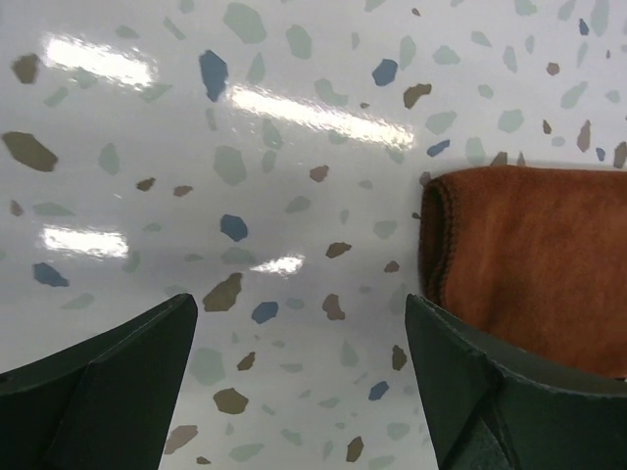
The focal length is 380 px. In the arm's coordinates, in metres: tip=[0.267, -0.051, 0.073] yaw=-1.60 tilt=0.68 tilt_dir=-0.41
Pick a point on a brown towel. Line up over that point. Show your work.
Brown towel: at (523, 254)
Spot straight below the gripper: (269, 258)
Gap right in the image ≈ 0.161 m
Gap up in the image ≈ -0.006 m
Image right, in the arm's axes = (cos(yaw), sin(yaw)) = (cos(-1.60), sin(-1.60)) = (-0.029, -1.000)
Image up, in the arm's axes = (-sin(yaw), cos(yaw)) = (1.000, -0.029)
Move = gap right * image right + gap up * image up = 0.161 * (-0.029, -1.000) + (-0.006) * (1.000, -0.029) = (-0.011, -0.161) m
New position = tip + move = (0.267, -0.051) + (-0.011, -0.161) = (0.256, -0.212) m
Distance to move = sqrt((-0.011)^2 + (-0.161)^2) = 0.161 m
Lined up before moving (within 0.02 m)? 0.161 >= 0.02, so no
